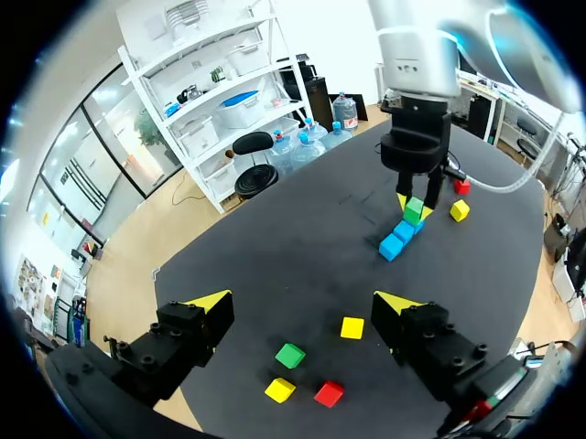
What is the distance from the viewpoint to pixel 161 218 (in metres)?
1.939

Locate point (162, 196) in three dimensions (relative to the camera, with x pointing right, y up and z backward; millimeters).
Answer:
(-2068, 404, -2295)

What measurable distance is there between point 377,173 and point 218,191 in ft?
4.663

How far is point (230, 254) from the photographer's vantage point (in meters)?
0.406

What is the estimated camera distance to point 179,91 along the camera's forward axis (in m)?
1.122

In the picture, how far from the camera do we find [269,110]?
1467 millimetres

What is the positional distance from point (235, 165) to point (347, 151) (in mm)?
1240

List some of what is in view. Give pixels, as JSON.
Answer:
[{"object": "red cube", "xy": [329, 393]}]

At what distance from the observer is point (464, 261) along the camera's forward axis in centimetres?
26.1

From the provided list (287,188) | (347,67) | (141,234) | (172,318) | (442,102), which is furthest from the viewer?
(141,234)

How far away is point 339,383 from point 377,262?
0.217 m

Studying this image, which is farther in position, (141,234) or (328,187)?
(141,234)

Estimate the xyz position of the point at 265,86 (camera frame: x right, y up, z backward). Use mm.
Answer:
(-362, 1349, -1521)

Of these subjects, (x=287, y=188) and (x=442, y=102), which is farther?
(x=287, y=188)

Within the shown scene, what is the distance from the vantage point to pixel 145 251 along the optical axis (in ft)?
5.440

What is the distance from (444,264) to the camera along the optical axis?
273 mm

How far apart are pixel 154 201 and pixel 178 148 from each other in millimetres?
1818

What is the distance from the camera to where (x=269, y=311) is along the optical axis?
0.309 metres
